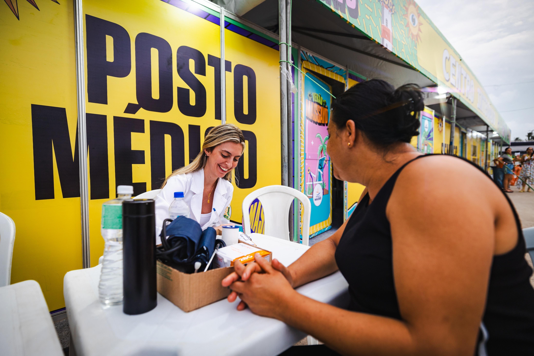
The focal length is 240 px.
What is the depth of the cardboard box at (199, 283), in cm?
74.4
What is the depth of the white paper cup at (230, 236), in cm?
110.9
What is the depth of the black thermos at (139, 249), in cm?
67.5
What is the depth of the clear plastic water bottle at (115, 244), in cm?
77.4
